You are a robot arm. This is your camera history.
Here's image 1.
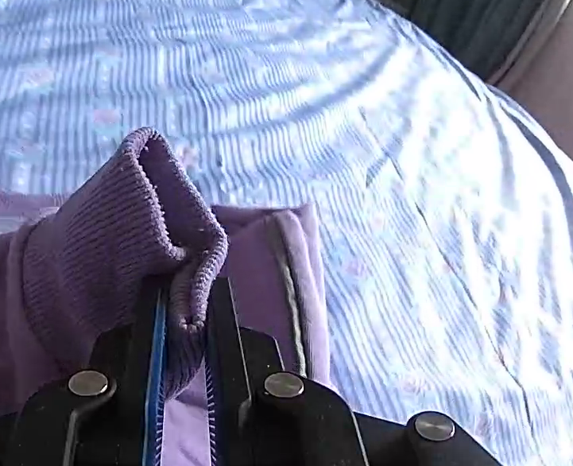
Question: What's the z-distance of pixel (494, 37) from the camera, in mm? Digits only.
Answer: 1671

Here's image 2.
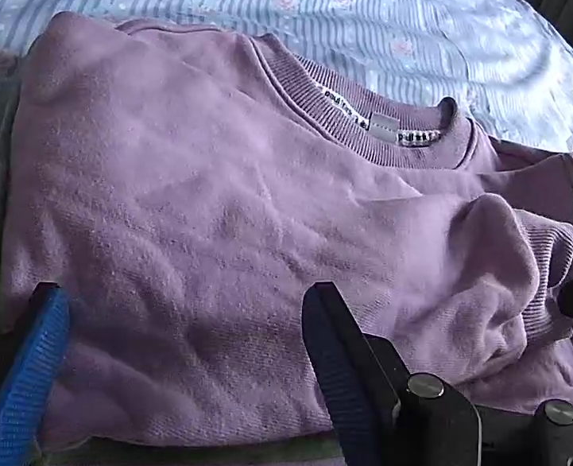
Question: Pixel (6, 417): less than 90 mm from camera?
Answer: Yes.

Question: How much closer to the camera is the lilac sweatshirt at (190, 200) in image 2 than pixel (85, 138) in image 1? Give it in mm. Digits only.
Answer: 138

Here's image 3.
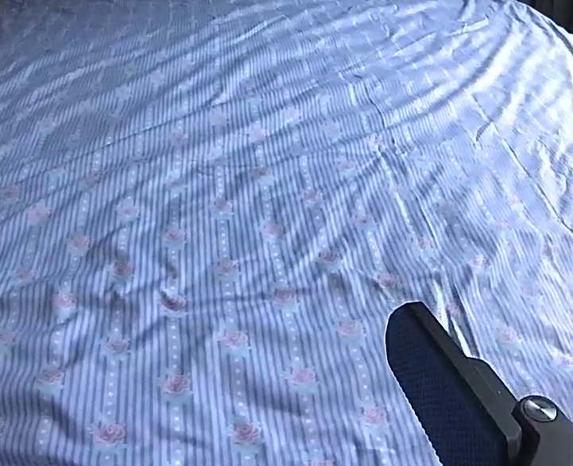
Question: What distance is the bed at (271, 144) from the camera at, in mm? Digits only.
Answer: 627

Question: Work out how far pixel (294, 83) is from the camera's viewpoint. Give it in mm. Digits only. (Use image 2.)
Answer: 235

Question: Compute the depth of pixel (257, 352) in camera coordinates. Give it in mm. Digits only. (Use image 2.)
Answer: 136

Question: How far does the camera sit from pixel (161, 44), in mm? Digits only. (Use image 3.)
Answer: 887

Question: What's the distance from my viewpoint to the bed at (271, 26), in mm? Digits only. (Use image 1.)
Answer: 620

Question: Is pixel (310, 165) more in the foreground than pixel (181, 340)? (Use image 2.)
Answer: No.

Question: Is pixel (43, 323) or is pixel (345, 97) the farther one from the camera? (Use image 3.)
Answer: pixel (345, 97)

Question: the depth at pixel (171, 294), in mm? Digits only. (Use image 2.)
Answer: 130

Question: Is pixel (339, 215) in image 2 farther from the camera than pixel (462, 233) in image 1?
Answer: No.

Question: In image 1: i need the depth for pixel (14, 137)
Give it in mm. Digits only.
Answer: 254

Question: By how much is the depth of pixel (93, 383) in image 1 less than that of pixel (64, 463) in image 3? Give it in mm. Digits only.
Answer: 233

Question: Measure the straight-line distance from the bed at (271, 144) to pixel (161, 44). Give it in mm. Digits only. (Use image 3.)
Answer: 428

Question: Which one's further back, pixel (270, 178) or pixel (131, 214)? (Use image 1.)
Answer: pixel (270, 178)

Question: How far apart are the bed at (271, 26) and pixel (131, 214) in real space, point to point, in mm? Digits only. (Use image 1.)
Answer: 582

